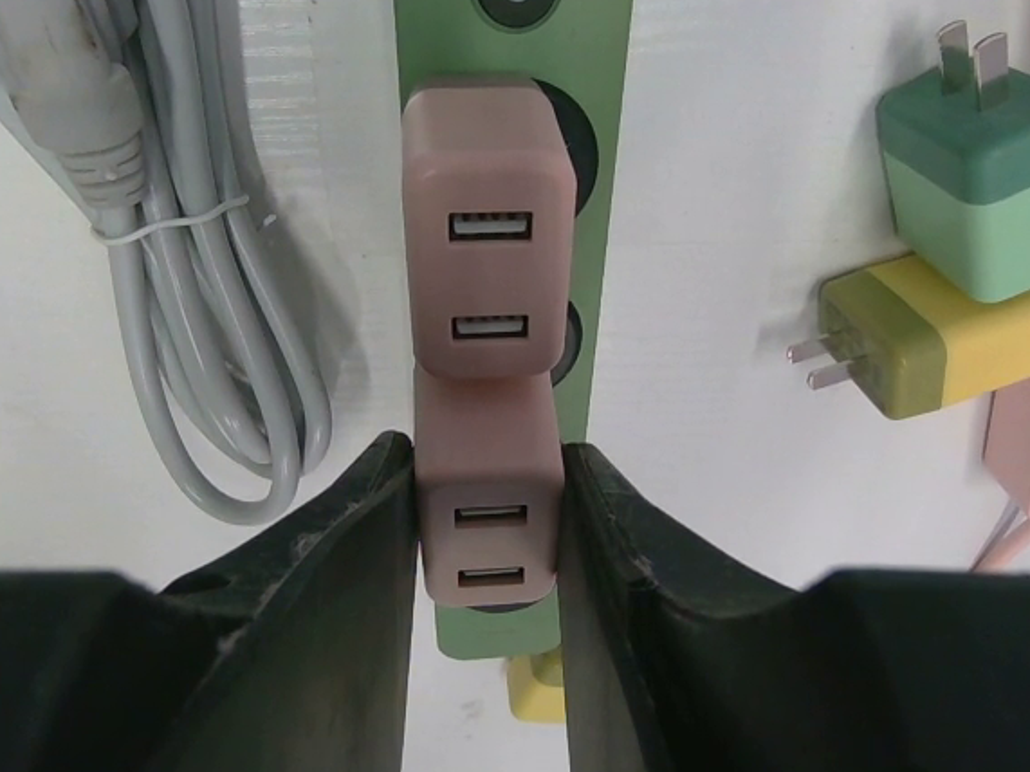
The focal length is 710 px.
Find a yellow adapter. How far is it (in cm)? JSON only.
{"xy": [906, 336], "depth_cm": 18.0}
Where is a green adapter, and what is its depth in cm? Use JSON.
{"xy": [982, 163], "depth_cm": 14.8}
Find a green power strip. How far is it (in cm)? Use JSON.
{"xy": [599, 20], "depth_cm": 13.4}
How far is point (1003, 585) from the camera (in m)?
0.033
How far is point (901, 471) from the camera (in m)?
0.262
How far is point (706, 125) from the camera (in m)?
0.178
